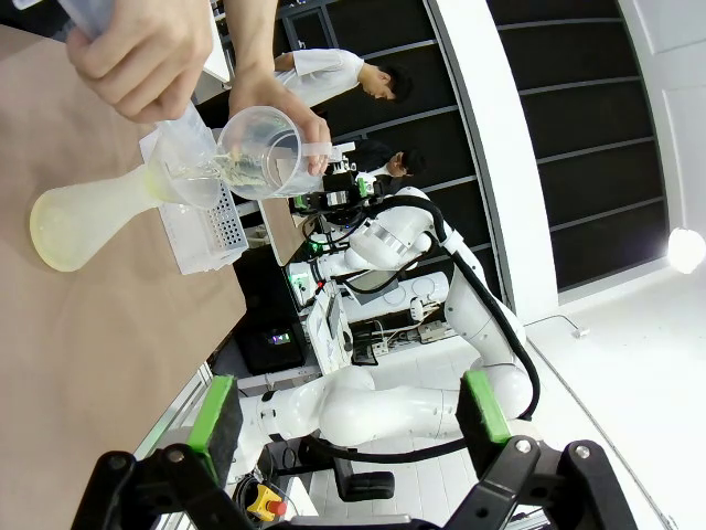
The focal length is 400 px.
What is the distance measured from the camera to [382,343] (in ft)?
15.623

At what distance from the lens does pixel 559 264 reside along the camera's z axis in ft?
15.716

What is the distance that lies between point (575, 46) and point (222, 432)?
5670mm

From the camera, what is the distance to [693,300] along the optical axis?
3.573m

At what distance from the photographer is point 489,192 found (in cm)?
460.5

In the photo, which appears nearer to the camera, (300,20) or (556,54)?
(556,54)

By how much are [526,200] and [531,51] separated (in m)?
1.910

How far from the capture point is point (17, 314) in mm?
307

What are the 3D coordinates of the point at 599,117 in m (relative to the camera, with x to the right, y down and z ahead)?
(3.214, -1.996, 4.216)

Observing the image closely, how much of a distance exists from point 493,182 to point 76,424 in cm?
473.2

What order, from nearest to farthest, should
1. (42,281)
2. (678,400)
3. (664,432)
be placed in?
(42,281), (664,432), (678,400)

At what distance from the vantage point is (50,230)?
37.7 cm

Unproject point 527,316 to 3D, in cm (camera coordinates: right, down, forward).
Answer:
(227.3, 57.9, 480.4)

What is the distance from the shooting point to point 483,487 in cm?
8.6

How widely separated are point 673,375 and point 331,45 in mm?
5359

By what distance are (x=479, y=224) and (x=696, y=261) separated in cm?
287.1

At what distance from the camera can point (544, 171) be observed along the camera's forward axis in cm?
448.6

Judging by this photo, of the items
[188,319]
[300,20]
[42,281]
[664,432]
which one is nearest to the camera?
[42,281]

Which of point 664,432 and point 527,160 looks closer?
point 664,432

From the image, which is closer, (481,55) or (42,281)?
(42,281)

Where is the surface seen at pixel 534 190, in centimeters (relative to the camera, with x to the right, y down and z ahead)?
(222.0, -98.5, 444.9)

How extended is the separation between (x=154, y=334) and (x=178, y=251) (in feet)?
0.588

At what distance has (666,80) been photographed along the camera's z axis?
11.271ft
